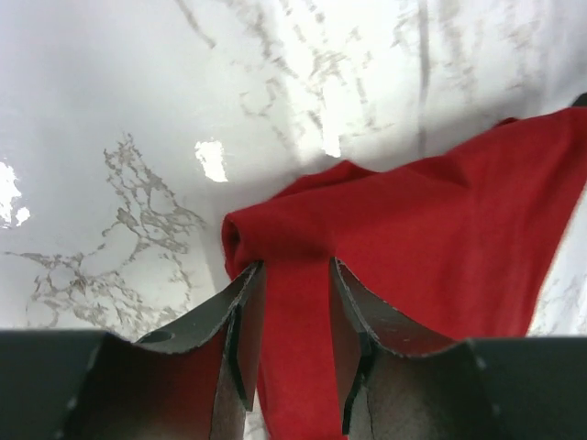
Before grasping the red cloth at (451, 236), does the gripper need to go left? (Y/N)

N.

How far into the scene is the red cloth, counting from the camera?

0.201 m.

